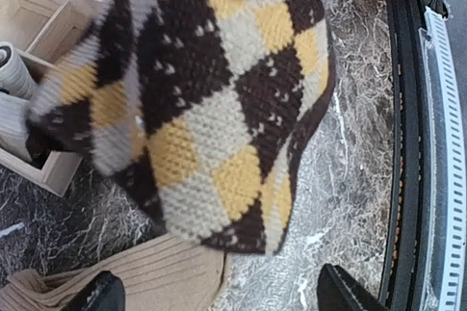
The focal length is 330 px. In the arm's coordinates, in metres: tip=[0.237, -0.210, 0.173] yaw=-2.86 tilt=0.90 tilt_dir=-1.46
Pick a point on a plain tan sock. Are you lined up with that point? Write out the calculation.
Plain tan sock: pixel (171, 276)
Spot straight below the gripper: (181, 275)
Gap right in the picture ≈ -0.007 m
Gap up in the picture ≈ -0.001 m
Picture right, in the arm's axes = (cos(yaw), sin(yaw)) = (cos(-2.86), sin(-2.86)) = (-0.961, -0.278)
Picture up, in the arm's axes = (-sin(yaw), cos(yaw)) = (0.278, -0.961)
Move = gap right · picture right + gap up · picture up = -0.007 · (-0.961, -0.278) + (-0.001) · (0.278, -0.961) = (0.006, 0.003) m
New position = tip + move = (0.237, -0.210) + (0.006, 0.003) = (0.243, -0.207) m
Length of the move = √(0.006² + 0.003²) = 0.007 m
Lined up (within 0.02 m)? 0.007 < 0.02, so yes
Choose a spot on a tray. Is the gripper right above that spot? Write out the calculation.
Tray: pixel (39, 5)
Spot straight below the gripper: (181, 275)
Gap right in the picture ≈ -0.155 m
Gap up in the picture ≈ 0.236 m
Picture right, in the arm's axes = (cos(yaw), sin(yaw)) = (cos(-2.86), sin(-2.86)) = (-0.961, -0.278)
Picture up, in the arm's axes = (-sin(yaw), cos(yaw)) = (0.278, -0.961)
Move = gap right · picture right + gap up · picture up = -0.155 · (-0.961, -0.278) + 0.236 · (0.278, -0.961) = (0.215, -0.184) m
New position = tip + move = (0.237, -0.210) + (0.215, -0.184) = (0.452, -0.394) m
Length of the move = √(0.215² + (-0.184)²) = 0.283 m
Lined up (within 0.02 m)? 0.283 ≥ 0.02, so no
